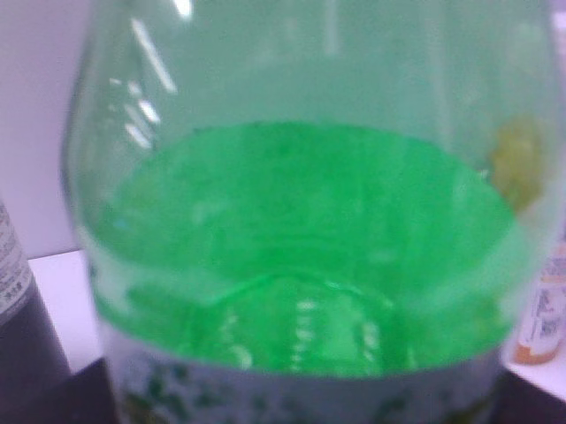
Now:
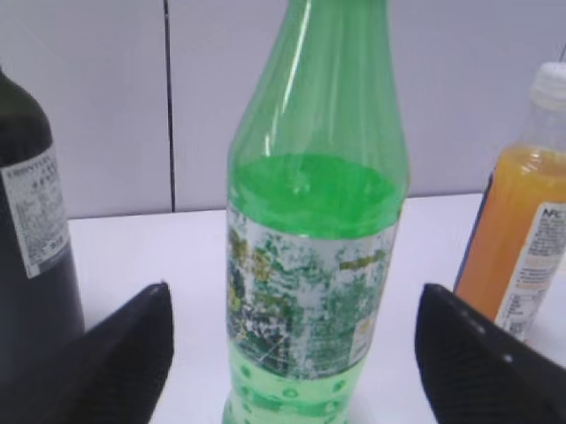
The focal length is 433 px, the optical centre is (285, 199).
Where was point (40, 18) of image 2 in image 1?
out of view
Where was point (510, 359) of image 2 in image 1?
on the gripper
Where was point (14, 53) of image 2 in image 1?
out of view
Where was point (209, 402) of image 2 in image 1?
out of view
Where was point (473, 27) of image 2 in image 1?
out of view
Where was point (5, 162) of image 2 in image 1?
out of view
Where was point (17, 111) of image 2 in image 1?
out of view
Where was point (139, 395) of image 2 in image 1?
on the gripper
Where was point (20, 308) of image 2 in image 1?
out of view
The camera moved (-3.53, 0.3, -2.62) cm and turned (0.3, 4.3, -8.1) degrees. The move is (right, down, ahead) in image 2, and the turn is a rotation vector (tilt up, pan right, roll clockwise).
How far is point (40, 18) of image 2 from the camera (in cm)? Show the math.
Match in image 1: out of view, so can't triangulate
Estimated depth ~ 30.9 cm
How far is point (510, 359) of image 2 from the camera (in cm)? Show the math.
Match in image 1: it moves with the camera, so can't triangulate
Estimated depth ~ 8.0 cm
